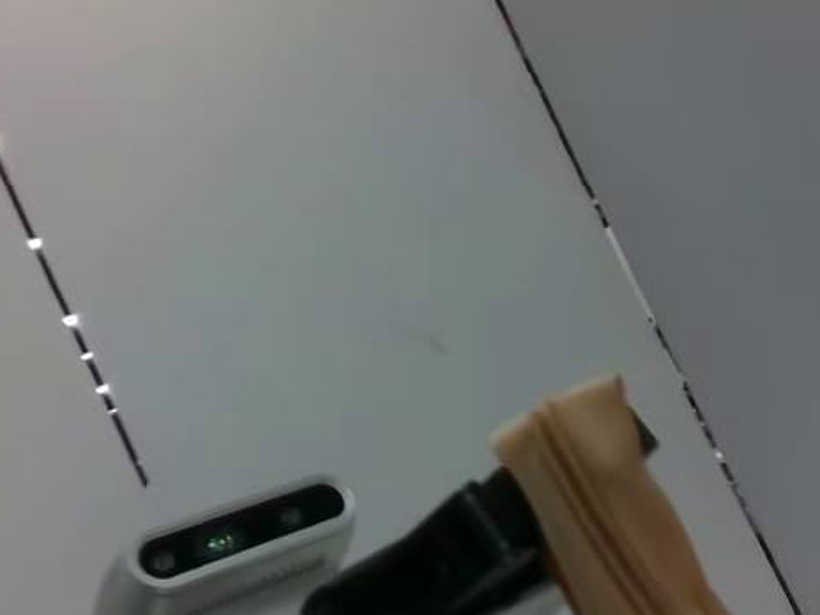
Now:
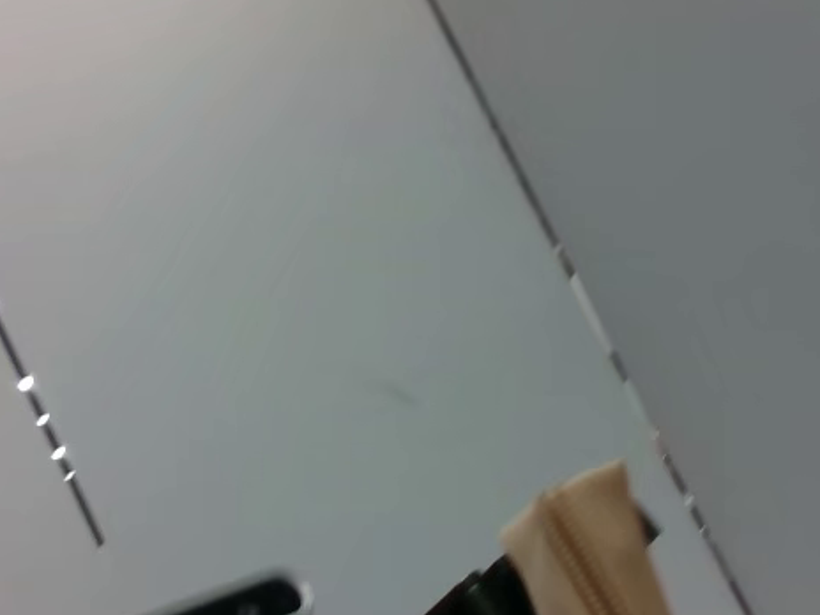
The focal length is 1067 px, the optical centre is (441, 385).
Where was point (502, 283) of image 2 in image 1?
[535, 232]
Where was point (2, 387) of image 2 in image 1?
[48, 321]
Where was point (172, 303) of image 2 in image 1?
[211, 244]
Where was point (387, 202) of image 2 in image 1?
[424, 148]
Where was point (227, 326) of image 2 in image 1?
[264, 268]
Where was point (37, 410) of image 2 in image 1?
[82, 347]
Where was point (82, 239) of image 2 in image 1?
[124, 179]
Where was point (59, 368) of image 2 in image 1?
[103, 311]
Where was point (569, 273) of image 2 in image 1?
[604, 225]
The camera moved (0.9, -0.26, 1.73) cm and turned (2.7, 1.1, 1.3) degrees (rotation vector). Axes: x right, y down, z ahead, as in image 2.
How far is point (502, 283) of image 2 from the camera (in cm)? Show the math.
Match in image 1: (535, 232)
Lens distortion: small
Without the rotation = (535, 232) rotated by (-2.7, -1.1, -1.3) degrees = (511, 281)
Disparity in x = 511 − 502 = 9 px, too small to triangulate
Depth ≈ 86.5 cm
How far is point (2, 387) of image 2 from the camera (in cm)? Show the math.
Match in image 1: (48, 321)
Lens distortion: small
Without the rotation = (48, 321) rotated by (-2.7, -1.1, -1.3) degrees = (24, 380)
Disparity in x = 24 − 2 = 22 px
Pixels from centre = 24 − 441 = -417 px
Depth = (focal length × move right − pixels from centre × move ahead) ÷ disparity = (1067 × 0.9 − (-417) × 1.73) ÷ 22 = (960.3 − (-721.41)) ÷ 22 = 1681.71 ÷ 22 = 76.4 cm
